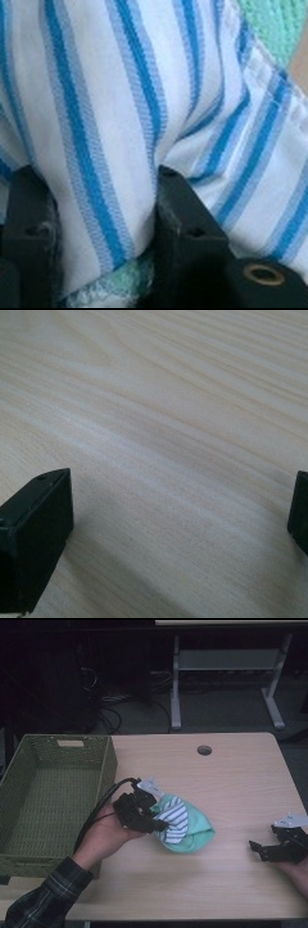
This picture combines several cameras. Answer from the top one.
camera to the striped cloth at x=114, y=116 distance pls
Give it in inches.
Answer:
3.3
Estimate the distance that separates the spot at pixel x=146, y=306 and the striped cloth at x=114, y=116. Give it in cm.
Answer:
3.7
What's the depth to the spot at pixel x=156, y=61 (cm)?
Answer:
8.8
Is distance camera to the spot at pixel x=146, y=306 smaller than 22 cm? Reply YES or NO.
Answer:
YES
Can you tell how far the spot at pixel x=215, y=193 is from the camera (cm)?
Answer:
10.5
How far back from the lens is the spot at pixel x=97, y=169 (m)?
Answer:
0.084
